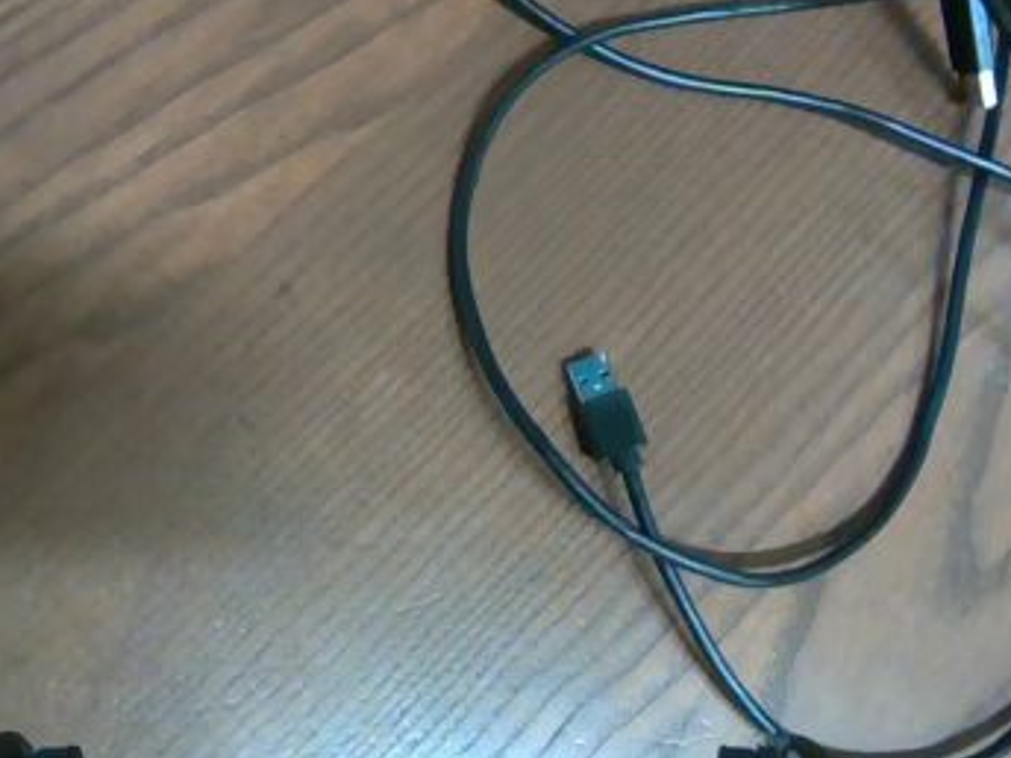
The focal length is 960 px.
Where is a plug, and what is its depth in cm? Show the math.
Pixel: (603, 406)
Edges: (581, 353), (625, 471)
Apparent size = sqrt((625 - 581)**2 + (471 - 353)**2) = 126 px
True size ~ 3.6 cm
Depth = focal length * true size / apparent size = 960 * 3.6 / 126 = 27.4 cm
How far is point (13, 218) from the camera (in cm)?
24.8
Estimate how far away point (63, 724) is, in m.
0.233
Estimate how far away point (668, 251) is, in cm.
29.0
